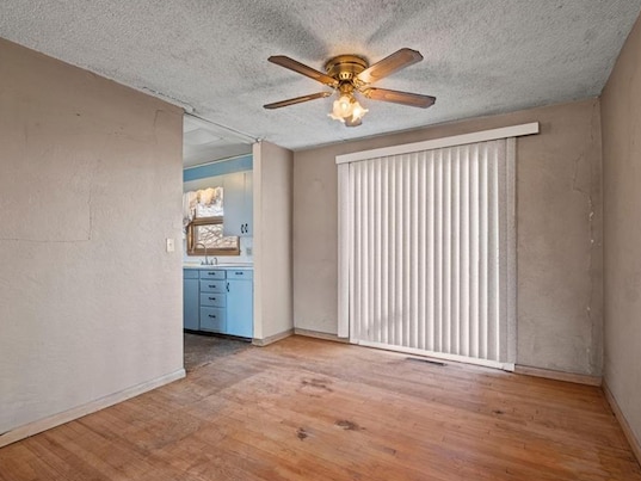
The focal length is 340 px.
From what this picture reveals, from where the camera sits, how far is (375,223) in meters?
3.92

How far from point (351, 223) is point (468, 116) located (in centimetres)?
163

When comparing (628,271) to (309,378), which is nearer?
(628,271)

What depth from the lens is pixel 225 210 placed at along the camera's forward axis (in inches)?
186

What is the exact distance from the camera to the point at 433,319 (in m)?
3.53

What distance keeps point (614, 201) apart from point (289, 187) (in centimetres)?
325

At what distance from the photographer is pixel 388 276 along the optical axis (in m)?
3.82

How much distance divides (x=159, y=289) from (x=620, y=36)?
3.61 m

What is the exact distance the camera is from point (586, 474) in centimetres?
174

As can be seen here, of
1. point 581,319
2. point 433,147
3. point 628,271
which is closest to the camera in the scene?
point 628,271

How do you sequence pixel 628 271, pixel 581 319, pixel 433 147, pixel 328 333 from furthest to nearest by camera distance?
pixel 328 333 > pixel 433 147 > pixel 581 319 > pixel 628 271

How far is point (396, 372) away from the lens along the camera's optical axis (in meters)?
3.15

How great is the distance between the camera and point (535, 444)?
6.58 ft

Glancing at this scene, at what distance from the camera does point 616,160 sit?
7.87ft

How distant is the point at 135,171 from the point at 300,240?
2.22m

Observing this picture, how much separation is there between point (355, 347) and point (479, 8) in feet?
10.7

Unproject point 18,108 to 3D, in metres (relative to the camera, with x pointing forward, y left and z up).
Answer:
(2.09, 1.86, 0.81)

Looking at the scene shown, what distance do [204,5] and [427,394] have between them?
2969 millimetres

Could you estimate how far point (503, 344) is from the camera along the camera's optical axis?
3200mm

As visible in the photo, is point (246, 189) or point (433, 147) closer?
point (433, 147)

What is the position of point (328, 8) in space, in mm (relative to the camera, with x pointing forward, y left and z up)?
(1806, -43, 1207)

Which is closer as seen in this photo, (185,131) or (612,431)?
(612,431)

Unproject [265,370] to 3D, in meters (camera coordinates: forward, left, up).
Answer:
(3.20, 0.52, -1.23)
